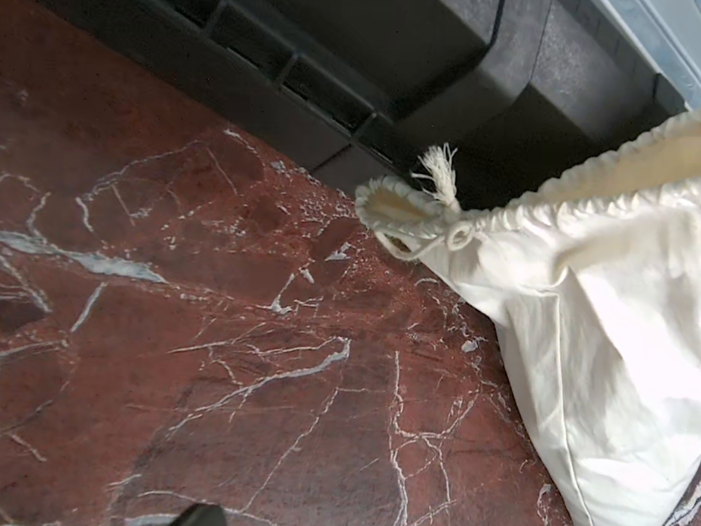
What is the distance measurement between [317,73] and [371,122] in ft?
0.081

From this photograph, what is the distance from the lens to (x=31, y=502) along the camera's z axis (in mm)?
242

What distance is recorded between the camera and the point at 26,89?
0.829 feet

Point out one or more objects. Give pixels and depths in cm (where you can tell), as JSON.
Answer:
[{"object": "bag", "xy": [593, 332], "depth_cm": 21.0}, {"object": "cord", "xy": [440, 169]}]

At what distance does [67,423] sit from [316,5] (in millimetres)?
191

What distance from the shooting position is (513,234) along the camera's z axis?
18.3 cm

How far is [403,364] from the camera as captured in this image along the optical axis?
0.313 metres

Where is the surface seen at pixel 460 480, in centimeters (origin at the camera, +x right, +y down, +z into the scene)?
(7.1, 12.8, 32.1)

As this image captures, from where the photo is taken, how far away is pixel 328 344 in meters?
0.295

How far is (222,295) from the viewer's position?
10.88 inches

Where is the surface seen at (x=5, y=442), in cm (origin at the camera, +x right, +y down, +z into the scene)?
(-12.9, 6.5, 24.1)

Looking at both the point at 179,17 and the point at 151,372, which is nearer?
the point at 179,17

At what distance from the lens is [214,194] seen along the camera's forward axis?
27.9cm

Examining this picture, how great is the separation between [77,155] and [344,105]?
0.437 feet

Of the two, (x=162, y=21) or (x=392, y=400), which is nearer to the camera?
(x=162, y=21)

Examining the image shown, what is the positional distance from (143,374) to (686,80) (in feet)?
0.846

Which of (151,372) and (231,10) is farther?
(151,372)

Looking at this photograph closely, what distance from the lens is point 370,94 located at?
0.186 metres
